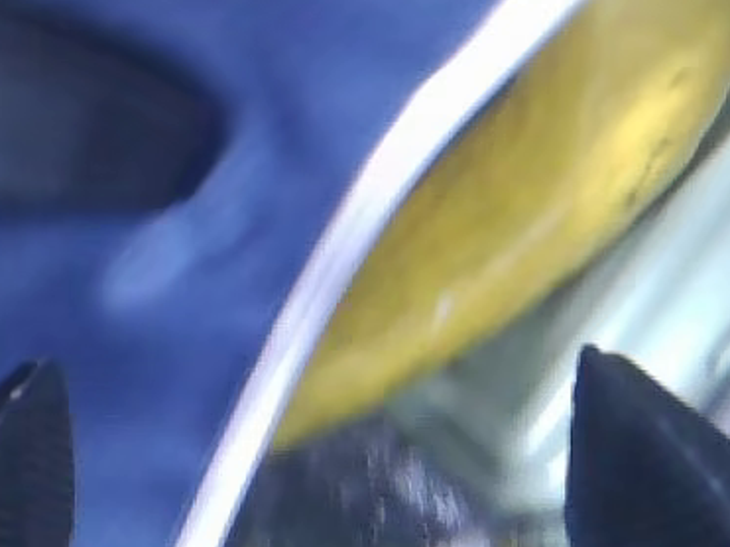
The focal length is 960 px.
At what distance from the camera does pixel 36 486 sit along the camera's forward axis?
4.15 inches

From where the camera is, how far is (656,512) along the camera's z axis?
0.315ft

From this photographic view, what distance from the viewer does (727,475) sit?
0.091m

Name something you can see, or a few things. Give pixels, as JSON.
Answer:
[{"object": "banana", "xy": [557, 176]}]

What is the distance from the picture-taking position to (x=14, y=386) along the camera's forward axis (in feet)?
0.350

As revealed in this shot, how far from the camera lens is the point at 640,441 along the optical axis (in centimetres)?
9.9

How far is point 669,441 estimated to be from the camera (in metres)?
0.097
